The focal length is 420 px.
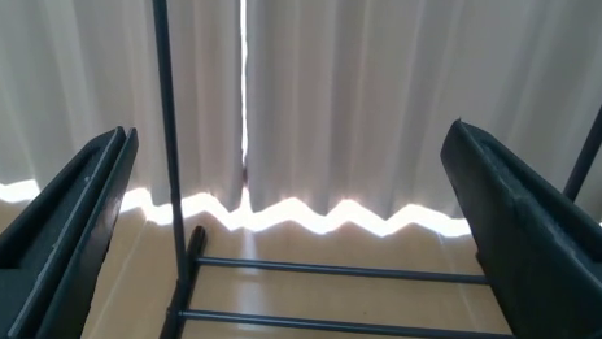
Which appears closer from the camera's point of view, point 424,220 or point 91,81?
point 91,81

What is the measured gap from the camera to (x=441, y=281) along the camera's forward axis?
3.547 ft

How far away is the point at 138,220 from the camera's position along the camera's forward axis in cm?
119.3

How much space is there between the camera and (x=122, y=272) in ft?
3.390

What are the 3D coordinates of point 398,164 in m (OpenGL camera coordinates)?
(0.251, 0.016, -1.145)

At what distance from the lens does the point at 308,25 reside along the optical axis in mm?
974

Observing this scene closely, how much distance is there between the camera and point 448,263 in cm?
113.8

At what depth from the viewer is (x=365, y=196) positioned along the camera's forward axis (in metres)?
1.227

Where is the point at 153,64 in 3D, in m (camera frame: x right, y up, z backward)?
(-0.360, 0.258, -1.005)

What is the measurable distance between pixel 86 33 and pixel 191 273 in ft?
2.081

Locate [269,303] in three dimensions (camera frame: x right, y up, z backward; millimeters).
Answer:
(-76, -306, -992)

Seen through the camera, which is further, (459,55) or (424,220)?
(424,220)

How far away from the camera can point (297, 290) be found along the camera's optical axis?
103.0 centimetres

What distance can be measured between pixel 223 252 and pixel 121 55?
57.1 centimetres

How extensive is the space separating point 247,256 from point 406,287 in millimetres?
399

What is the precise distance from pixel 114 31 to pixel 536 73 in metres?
0.997

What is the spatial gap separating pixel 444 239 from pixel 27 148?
1194 mm

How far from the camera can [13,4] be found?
0.944m

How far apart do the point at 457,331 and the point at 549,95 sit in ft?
1.930

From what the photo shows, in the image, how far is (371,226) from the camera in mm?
1234

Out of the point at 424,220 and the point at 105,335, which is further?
the point at 424,220
